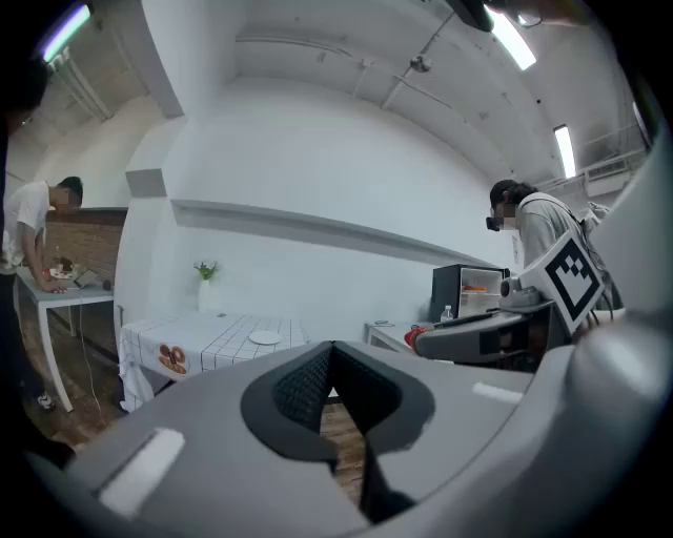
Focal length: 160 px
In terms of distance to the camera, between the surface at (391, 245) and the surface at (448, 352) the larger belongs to the surface at (391, 245).
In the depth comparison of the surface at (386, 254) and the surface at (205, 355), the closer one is the surface at (205, 355).
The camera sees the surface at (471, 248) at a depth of 60.9 in.
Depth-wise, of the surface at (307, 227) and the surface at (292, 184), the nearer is the surface at (292, 184).
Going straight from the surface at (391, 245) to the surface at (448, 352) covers 52.5 in.
